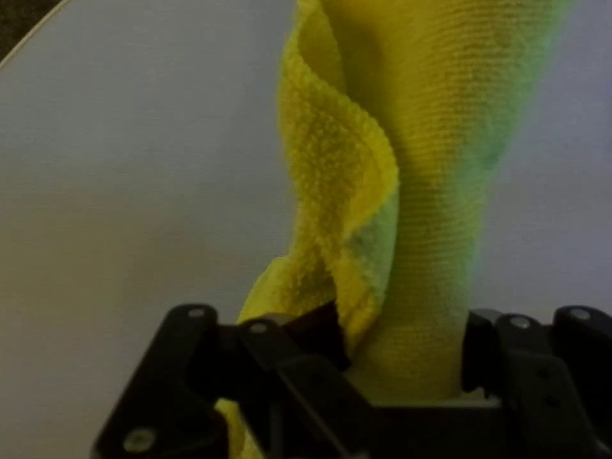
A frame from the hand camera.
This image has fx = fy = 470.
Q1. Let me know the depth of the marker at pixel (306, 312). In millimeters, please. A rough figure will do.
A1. I can't tell, because I don't see any marker.

Q2. Is it the case that the spot at (391, 64) is closer to the camera than the spot at (98, 373)? (Y/N)
A2. Y

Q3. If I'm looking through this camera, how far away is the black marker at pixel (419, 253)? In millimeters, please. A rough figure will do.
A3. The camera can't see the black marker from here.

